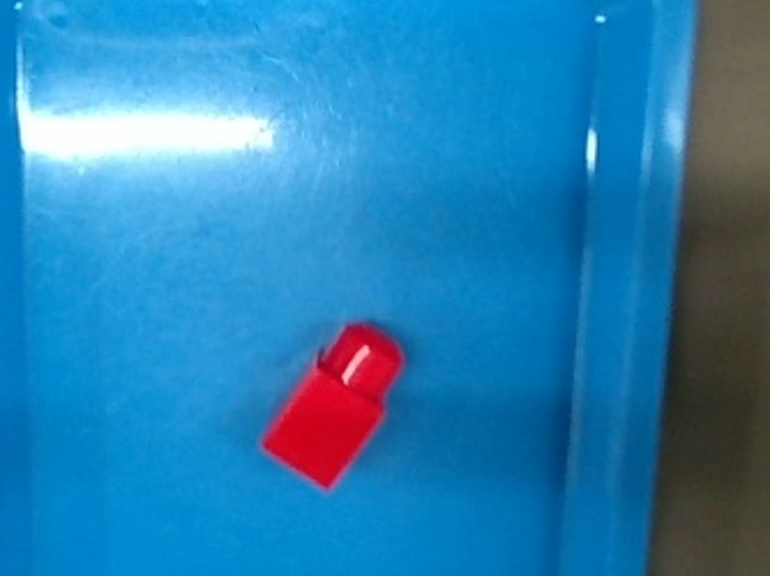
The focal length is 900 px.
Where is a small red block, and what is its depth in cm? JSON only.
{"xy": [333, 413], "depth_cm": 32.3}
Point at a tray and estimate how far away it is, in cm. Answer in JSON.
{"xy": [240, 125], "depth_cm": 33.3}
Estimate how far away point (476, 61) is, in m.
0.328
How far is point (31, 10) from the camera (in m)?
0.325
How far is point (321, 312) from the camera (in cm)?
34.7
